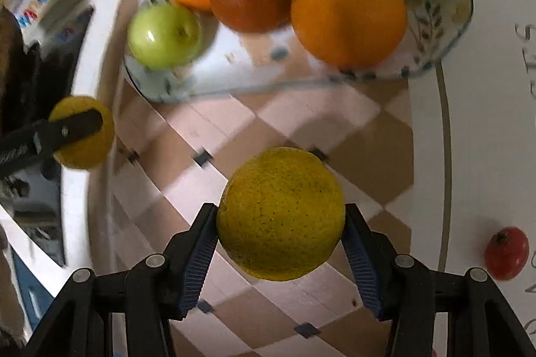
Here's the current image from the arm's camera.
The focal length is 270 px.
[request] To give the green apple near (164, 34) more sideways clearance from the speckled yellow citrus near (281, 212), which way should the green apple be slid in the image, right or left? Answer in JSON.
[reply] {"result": "left"}
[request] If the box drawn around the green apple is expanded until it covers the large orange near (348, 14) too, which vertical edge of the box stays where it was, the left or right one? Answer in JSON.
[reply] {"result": "left"}
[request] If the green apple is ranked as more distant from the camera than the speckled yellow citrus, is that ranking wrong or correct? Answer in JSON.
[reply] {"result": "correct"}
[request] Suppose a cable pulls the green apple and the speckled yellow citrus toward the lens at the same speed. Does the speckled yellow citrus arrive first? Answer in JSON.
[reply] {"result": "yes"}
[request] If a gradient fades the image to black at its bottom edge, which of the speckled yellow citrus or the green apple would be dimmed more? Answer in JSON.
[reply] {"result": "the speckled yellow citrus"}
